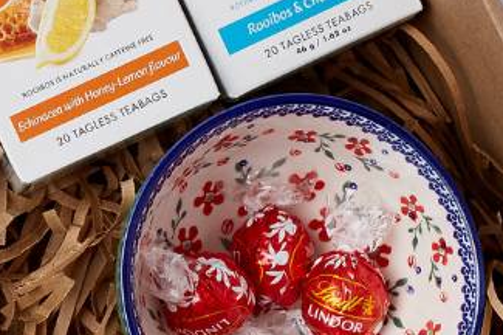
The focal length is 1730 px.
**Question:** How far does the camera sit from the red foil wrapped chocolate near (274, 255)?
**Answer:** About 52.9 cm.

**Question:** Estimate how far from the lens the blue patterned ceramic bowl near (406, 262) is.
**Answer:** About 54.1 cm.

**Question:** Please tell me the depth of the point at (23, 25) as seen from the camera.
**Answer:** About 52.2 cm.

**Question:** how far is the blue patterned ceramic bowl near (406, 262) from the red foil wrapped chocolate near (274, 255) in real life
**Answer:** About 4.5 cm.

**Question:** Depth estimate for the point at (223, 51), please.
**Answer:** About 52.8 cm.

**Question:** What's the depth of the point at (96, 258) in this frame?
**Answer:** About 56.0 cm.

